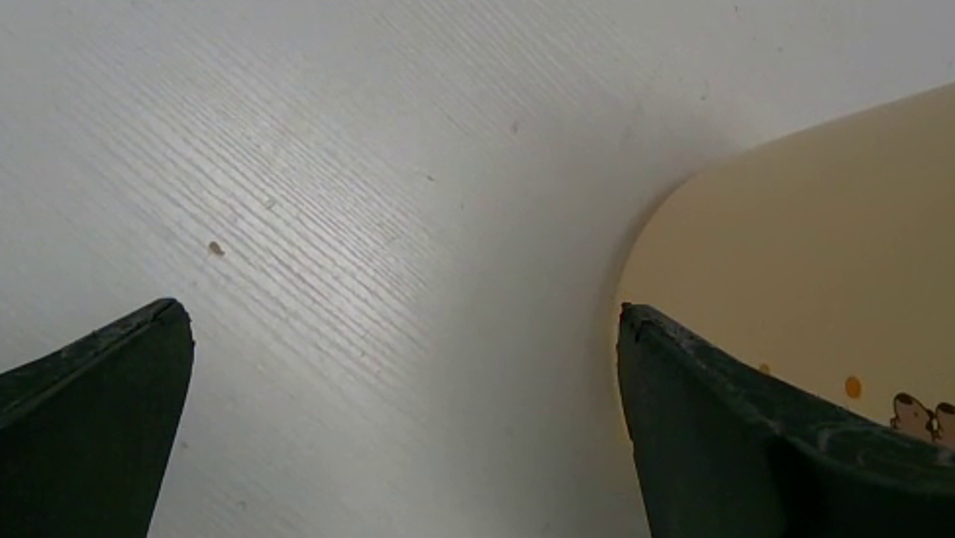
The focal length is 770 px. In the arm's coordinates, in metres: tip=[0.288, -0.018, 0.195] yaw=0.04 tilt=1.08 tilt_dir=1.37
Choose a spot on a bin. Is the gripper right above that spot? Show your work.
Bin: at (875, 266)
Spot straight below the gripper: (233, 333)
Gap right in the picture: about 0.164 m
Gap up in the picture: about 0.018 m
Picture right, in the arm's axes = (cos(yaw), sin(yaw)) = (cos(0.04), sin(0.04)) = (0.999, 0.040)
Picture up, in the arm's axes = (-sin(yaw), cos(yaw)) = (-0.040, 0.999)
Move = gap right * picture right + gap up * picture up = 0.164 * (0.999, 0.040) + 0.018 * (-0.040, 0.999) = (0.163, 0.025) m
Target = tip + move = (0.288, -0.018) + (0.163, 0.025) = (0.451, 0.007) m
Distance to move = sqrt(0.163^2 + 0.025^2) = 0.165 m
Lined up (within 0.02 m)? 0.165 >= 0.02, so no
